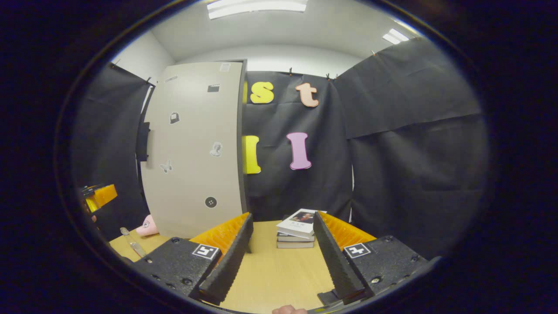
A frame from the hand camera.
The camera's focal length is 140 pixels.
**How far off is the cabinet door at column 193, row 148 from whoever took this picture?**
roughly 35.7 cm

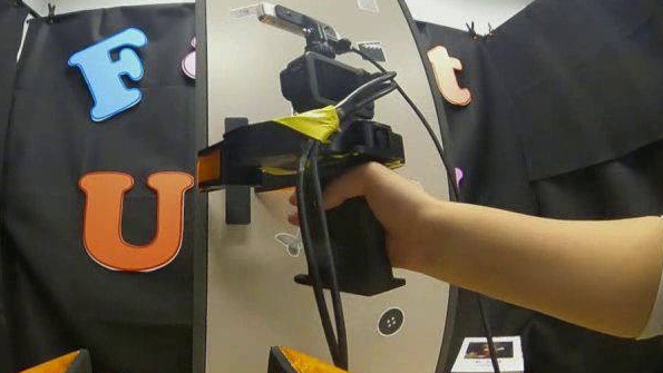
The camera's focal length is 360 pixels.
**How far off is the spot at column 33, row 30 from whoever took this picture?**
roughly 79.6 cm

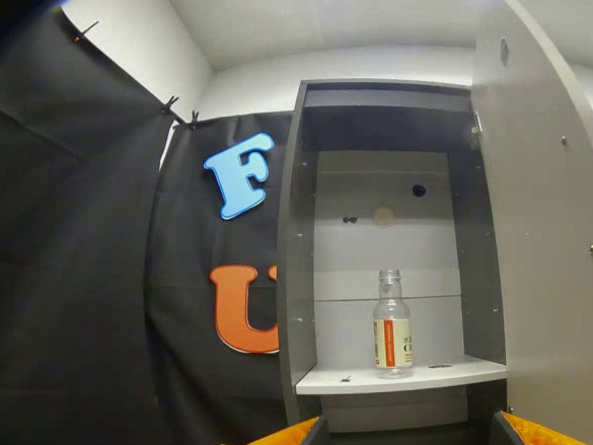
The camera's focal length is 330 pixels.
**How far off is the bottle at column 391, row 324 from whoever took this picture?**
roughly 46.2 cm

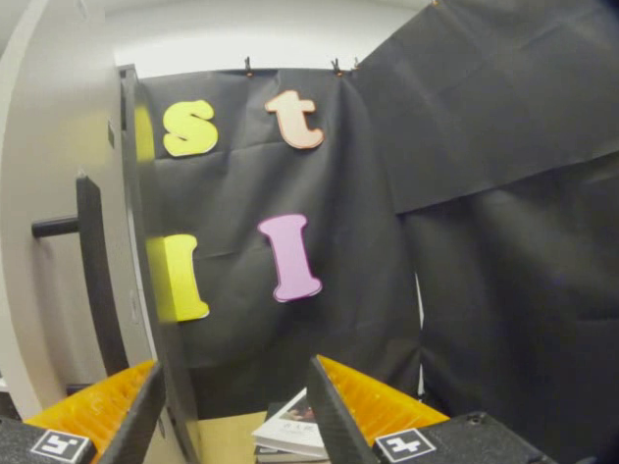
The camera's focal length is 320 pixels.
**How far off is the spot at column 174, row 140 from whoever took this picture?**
roughly 26.3 cm

